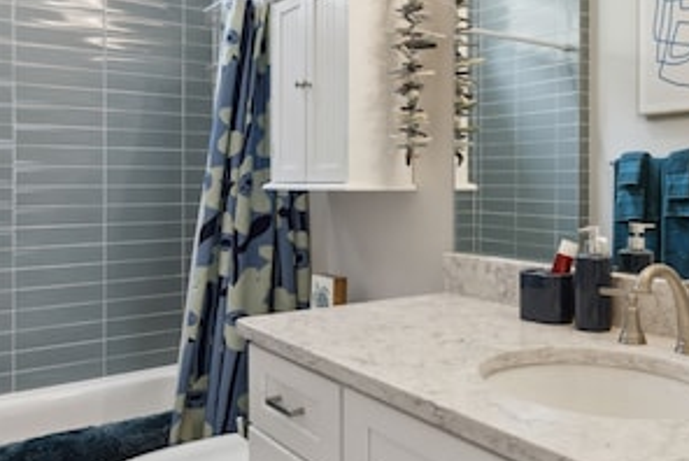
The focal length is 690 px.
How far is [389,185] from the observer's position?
1.72m

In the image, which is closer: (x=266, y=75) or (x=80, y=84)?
(x=266, y=75)

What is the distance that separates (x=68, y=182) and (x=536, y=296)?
7.04 ft

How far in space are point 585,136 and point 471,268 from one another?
18.0 inches

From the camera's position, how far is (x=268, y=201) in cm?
229

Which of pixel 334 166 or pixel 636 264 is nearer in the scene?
pixel 636 264

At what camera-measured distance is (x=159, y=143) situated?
10.0 ft

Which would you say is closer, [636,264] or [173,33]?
[636,264]

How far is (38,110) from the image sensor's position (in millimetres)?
2848

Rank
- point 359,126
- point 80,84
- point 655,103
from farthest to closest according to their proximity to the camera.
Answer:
1. point 80,84
2. point 359,126
3. point 655,103

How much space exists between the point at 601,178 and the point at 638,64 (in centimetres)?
22

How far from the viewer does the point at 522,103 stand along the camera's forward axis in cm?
143

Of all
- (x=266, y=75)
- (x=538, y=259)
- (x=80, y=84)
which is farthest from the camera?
(x=80, y=84)

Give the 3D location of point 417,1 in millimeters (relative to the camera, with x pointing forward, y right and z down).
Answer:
(1634, 182, -555)

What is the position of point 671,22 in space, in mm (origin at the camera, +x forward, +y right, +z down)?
(1084, 565, -362)

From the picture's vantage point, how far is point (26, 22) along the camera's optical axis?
2812 mm

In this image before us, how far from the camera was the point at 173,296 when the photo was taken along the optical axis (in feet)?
10.2

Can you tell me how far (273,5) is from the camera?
2.11 metres

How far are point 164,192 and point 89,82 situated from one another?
1.65 ft

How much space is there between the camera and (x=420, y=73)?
5.32ft

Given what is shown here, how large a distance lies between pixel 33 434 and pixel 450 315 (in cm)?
188

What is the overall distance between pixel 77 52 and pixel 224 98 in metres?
0.88

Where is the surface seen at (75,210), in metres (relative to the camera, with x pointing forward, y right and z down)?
(2.92, -0.98, -0.09)
